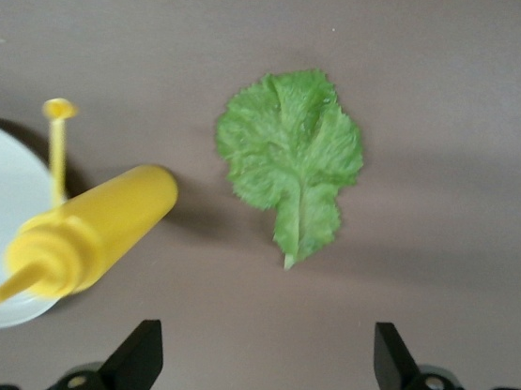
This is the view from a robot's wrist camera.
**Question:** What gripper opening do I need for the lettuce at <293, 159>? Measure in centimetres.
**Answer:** 11.1 centimetres

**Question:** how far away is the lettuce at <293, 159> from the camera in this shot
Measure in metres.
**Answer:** 0.300 metres

